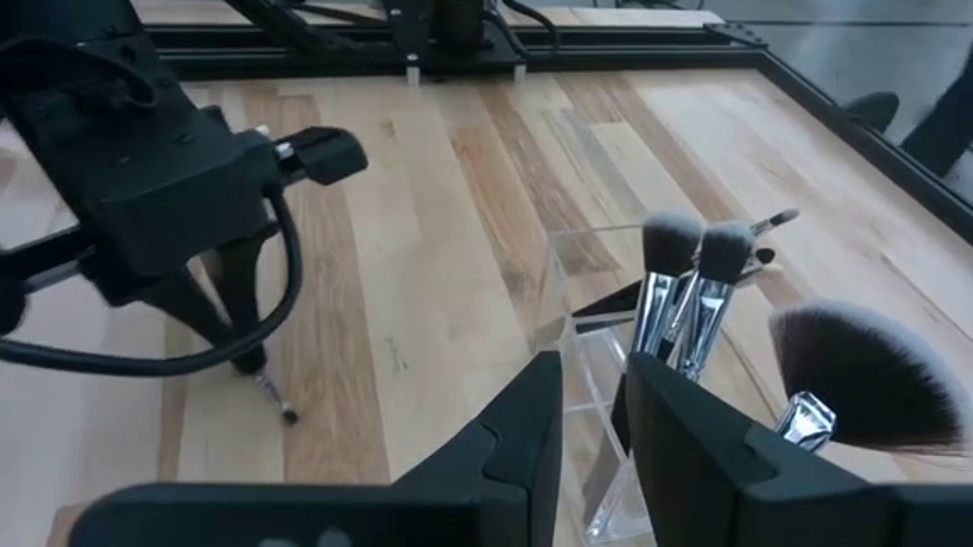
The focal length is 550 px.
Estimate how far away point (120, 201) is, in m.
0.19
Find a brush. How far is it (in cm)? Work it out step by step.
Location: (872, 389)
Edges: (867, 446), (871, 311)
Span in pixels = sqrt((871 - 867)^2 + (446 - 311)^2) = 135 px
Real span: about 4.3 cm
Distance = focal length * real span / span in pixels = 550 * 4.3 / 135 = 17.5 cm
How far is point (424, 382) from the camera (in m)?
0.29
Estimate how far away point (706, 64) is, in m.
0.63
